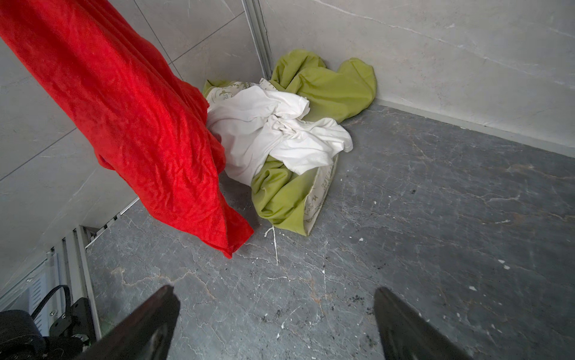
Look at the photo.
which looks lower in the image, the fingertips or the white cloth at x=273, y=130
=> The fingertips.
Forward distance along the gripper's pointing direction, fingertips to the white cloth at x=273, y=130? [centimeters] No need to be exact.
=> 35 centimeters.
